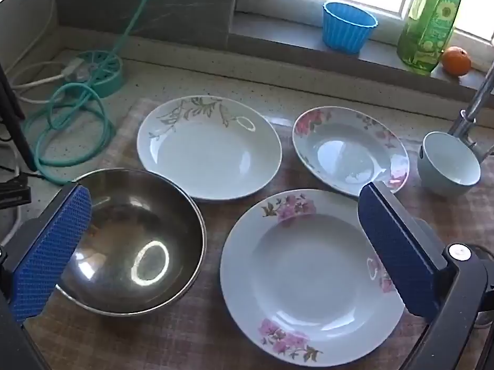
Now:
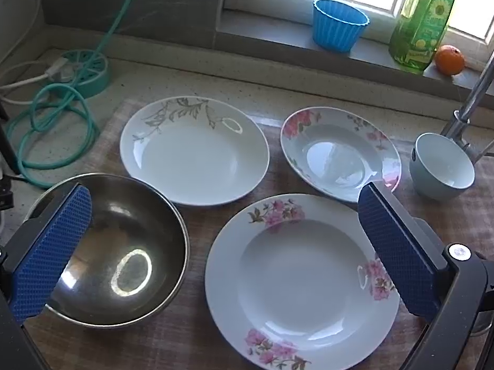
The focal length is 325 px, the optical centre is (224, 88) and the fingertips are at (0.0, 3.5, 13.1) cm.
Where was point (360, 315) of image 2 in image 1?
[370, 306]
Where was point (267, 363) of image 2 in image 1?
[279, 353]
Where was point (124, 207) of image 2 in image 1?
[142, 201]
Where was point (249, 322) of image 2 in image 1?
[262, 313]
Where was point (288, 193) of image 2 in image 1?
[300, 189]
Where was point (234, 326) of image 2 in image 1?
[248, 317]
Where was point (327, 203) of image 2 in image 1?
[337, 198]
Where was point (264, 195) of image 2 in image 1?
[277, 190]
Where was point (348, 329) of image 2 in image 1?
[359, 319]
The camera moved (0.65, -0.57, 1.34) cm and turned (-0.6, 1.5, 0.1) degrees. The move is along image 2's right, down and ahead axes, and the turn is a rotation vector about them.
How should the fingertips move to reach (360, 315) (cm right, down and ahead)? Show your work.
In image 1: (370, 306)
Lens distortion: too large to triangulate
Depth: about 24.0 cm
Right of the camera: about 13.3 cm
Down from the camera: about 22.2 cm
Offset = (right, down, depth) - fingertips = (13.3, 22.2, 24.0) - (0.0, 3.5, 13.1) = (13.3, 18.7, 10.9) cm
Between the fingers? no
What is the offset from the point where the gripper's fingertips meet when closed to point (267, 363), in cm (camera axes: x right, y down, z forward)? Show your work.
In image 1: (279, 353)
Lens distortion: too large to triangulate
Depth: about 19.4 cm
Right of the camera: about 3.5 cm
Down from the camera: about 22.8 cm
Offset = (right, down, depth) - fingertips = (3.5, 22.8, 19.4) - (0.0, 3.5, 13.1) = (3.5, 19.3, 6.3) cm
Between the fingers? no
